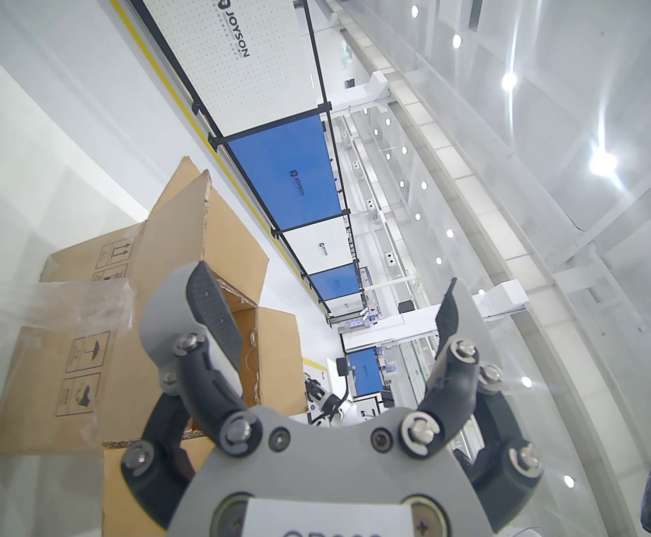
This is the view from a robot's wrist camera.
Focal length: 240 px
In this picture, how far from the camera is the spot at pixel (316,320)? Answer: 4984 millimeters.
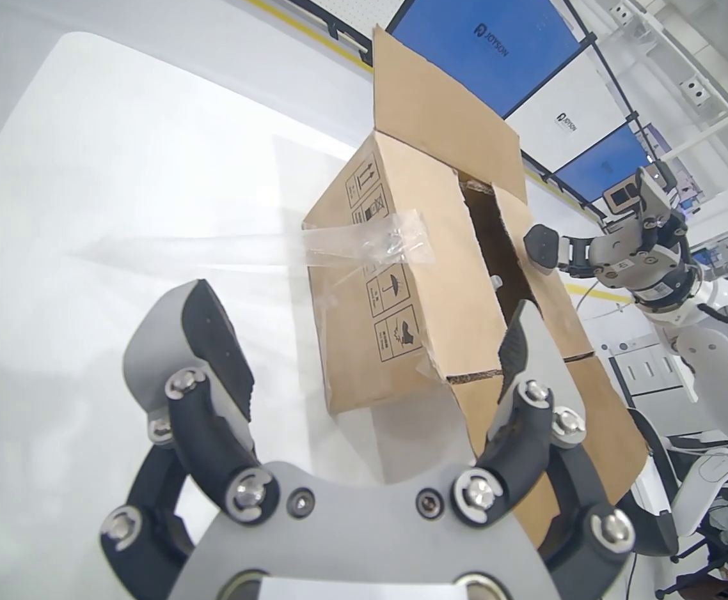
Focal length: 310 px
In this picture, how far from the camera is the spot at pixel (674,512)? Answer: 1362 millimeters.
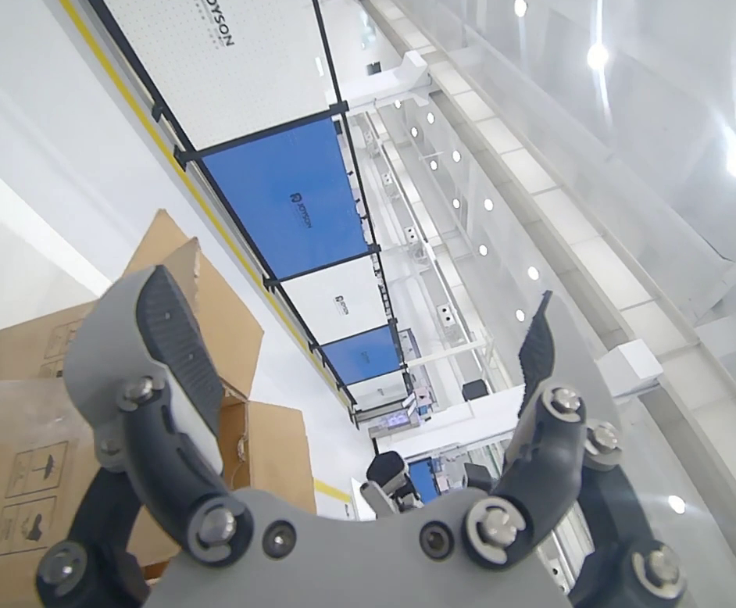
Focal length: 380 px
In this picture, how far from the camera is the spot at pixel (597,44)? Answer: 4204 millimeters.
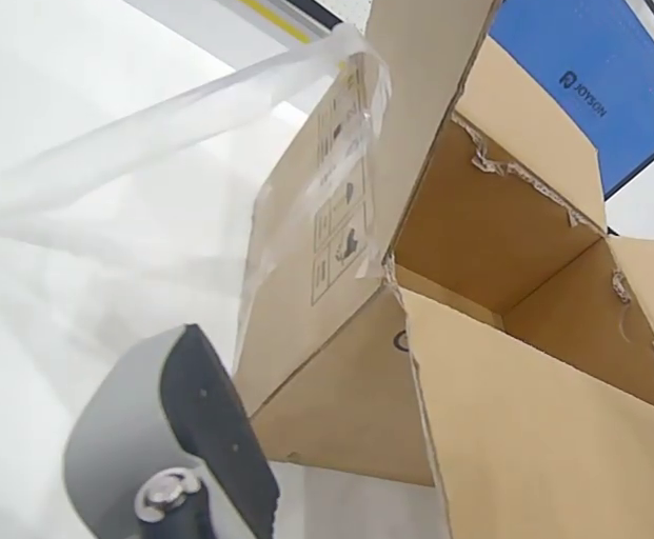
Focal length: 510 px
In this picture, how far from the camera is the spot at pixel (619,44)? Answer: 2491 millimeters.
